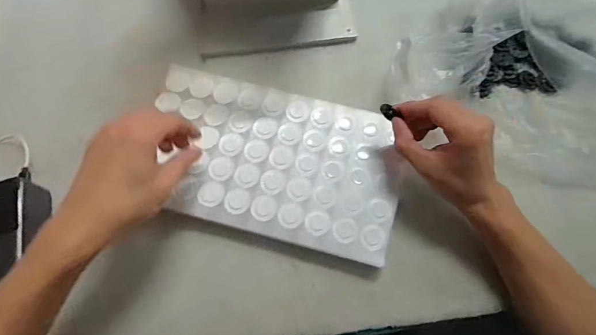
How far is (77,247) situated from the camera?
31.8cm

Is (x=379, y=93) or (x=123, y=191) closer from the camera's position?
(x=123, y=191)

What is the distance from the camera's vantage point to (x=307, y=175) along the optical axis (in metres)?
0.440

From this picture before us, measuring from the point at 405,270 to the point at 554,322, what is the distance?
143 mm

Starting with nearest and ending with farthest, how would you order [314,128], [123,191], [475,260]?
[123,191], [475,260], [314,128]

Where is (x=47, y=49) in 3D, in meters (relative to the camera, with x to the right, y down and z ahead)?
(-0.306, -0.148, 0.538)

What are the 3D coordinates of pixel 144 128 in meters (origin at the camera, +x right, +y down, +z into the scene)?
(-0.122, -0.032, 0.348)

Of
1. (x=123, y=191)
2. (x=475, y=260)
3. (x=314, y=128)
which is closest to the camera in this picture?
(x=123, y=191)

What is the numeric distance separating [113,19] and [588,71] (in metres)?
0.585

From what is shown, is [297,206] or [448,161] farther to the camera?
[297,206]

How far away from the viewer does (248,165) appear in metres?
0.447

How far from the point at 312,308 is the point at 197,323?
112mm

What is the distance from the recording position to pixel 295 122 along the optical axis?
458 mm

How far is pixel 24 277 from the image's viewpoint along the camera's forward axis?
31.0cm

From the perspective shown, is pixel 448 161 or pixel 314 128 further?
pixel 314 128

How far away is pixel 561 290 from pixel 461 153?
15.7 centimetres

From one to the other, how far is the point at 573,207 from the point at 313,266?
11.60 inches

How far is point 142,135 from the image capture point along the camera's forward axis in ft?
1.132

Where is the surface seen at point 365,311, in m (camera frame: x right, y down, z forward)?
(0.069, 0.142, 0.414)

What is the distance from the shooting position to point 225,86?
482 mm

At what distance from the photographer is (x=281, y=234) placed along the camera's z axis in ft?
1.377

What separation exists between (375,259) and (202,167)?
20.3cm

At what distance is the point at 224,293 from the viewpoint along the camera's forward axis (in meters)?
0.432
